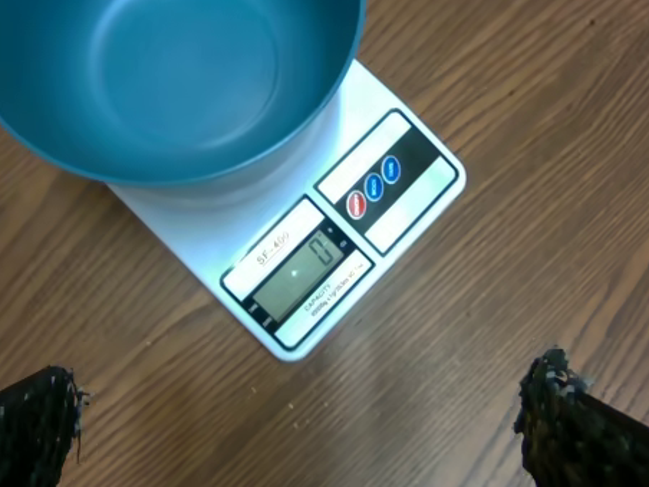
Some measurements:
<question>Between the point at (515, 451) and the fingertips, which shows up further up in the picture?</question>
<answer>the fingertips</answer>
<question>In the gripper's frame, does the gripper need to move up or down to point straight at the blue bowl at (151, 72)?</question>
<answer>up</answer>
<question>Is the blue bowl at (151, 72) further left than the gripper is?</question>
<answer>yep</answer>
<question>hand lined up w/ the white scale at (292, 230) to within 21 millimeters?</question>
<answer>nope</answer>
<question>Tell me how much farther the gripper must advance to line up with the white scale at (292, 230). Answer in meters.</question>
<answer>0.158 meters</answer>
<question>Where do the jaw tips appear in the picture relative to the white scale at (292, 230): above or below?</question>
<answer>below</answer>
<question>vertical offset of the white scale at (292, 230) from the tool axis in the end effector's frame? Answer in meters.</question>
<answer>0.041 meters down</answer>
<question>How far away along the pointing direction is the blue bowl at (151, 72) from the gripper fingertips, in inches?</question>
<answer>7.5 inches</answer>
